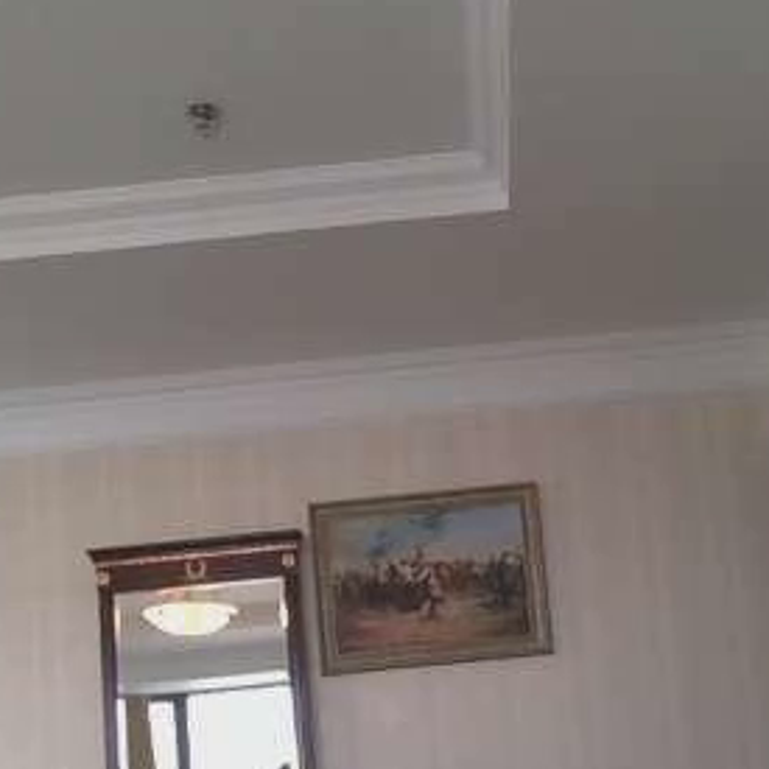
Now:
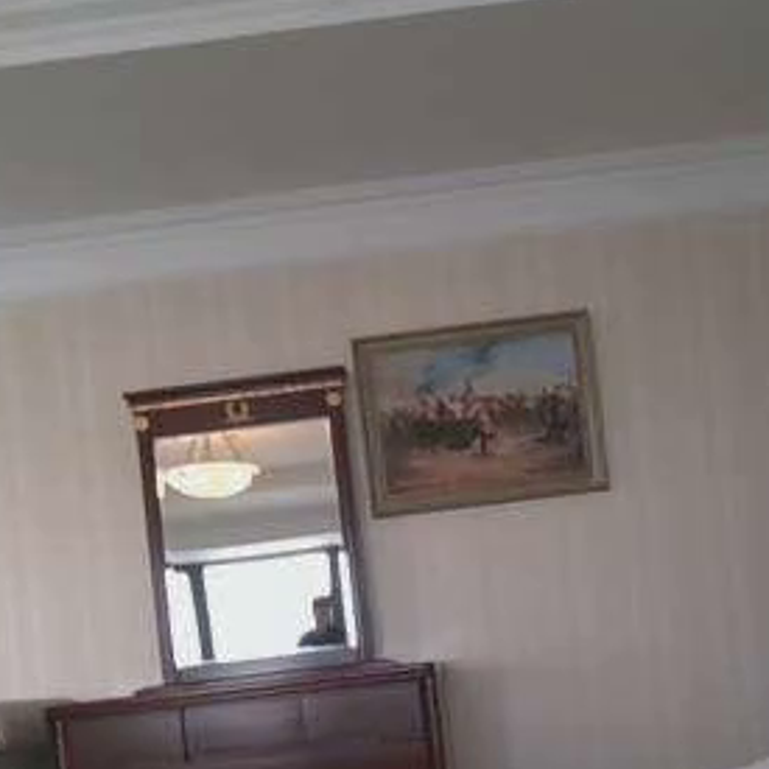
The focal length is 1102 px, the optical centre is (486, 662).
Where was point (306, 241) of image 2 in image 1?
[269, 412]
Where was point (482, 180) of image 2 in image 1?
[438, 360]
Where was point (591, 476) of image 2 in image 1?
[535, 641]
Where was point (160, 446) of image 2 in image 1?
[120, 602]
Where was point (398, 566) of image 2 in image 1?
[344, 724]
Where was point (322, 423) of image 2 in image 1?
[277, 583]
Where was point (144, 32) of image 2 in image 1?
[109, 235]
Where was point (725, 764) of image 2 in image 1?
out of view
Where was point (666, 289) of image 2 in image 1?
[611, 465]
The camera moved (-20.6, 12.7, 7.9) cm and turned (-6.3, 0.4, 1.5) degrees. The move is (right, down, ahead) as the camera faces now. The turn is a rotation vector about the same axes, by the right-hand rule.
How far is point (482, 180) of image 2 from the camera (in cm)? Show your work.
In image 1: (438, 360)
Lens distortion: small
With the camera's turn undone = (438, 360) rotated by (6.3, -0.4, -1.5) degrees = (419, 227)
Disparity in x = 419 - 482 = -63 px
Pixels from centre = 419 - 486 = -67 px
Depth = (focal length × move right - pixels from centre × move ahead) / disparity = (1102 × (-20.6) - (-67) × 7.9) / (-63) = (-22701.2 - (-529.3)) / (-63) = -22171.9 / (-63) = 351.9 cm
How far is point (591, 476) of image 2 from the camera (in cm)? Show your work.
In image 1: (535, 641)
Lens distortion: small
With the camera's turn undone = (535, 641) rotated by (6.3, -0.4, -1.5) degrees = (525, 518)
Disparity in x = 525 - 591 = -66 px
Pixels from centre = 525 - 486 = 39 px
Depth = (focal length × move right - pixels from centre × move ahead) / disparity = (1102 × (-20.6) - 39 × 7.9) / (-66) = (-22701.2 - 308.1) / (-66) = -23009.3 / (-66) = 348.6 cm
